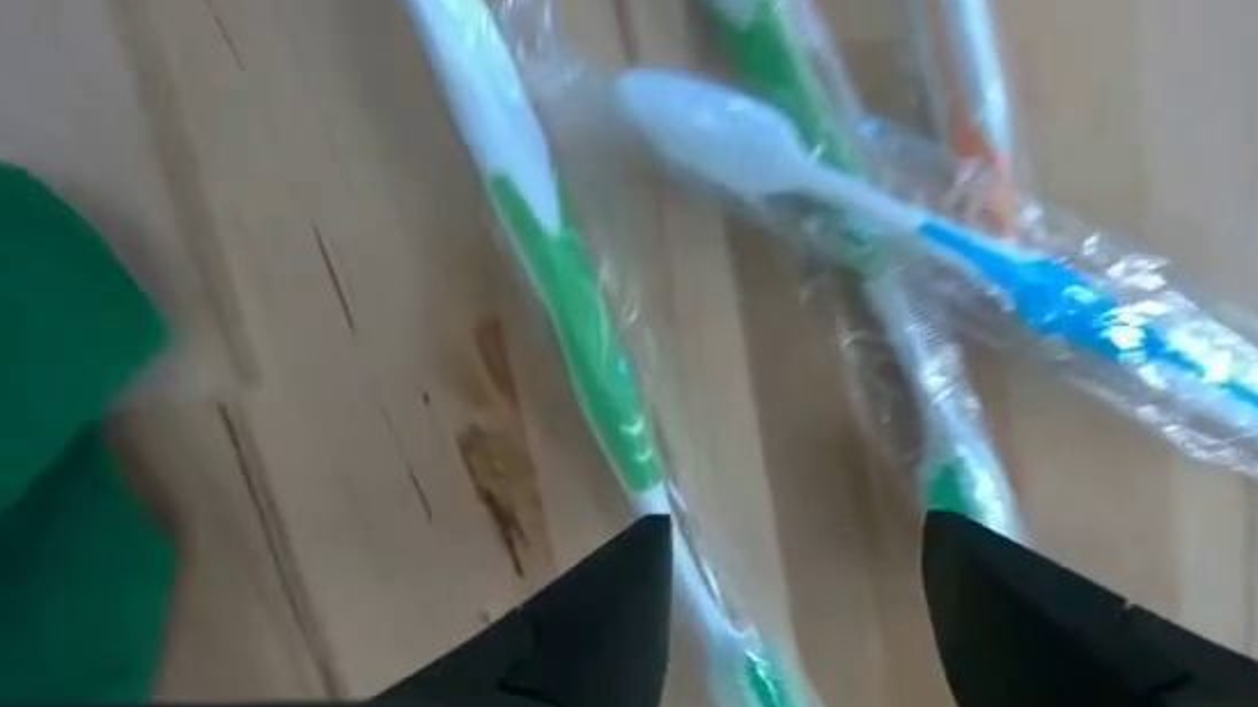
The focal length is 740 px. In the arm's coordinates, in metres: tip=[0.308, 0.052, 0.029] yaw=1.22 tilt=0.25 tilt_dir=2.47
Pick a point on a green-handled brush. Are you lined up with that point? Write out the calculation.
Green-handled brush: at (575, 297)
Going straight down, the gripper lands at: (775, 477)
Error right in the picture: about -0.038 m
Error up in the picture: about 0.035 m
Picture right, in the arm's axes = (cos(yaw), sin(yaw)) = (cos(1.22), sin(1.22)) = (0.344, 0.939)
Picture up, in the arm's axes = (-sin(yaw), cos(yaw)) = (-0.939, 0.344)
Move = error right * picture right + error up * picture up = -0.038 * (0.344, 0.939) + 0.035 * (-0.939, 0.344) = (-0.046, -0.024) m
Goal = tip + move = (0.308, 0.052) + (-0.046, -0.024) = (0.262, 0.028) m
Length of the move = sqrt((-0.046)^2 + (-0.024)^2) = 0.052 m
Lined up (within 0.02 m)? 0.052 >= 0.02, so no
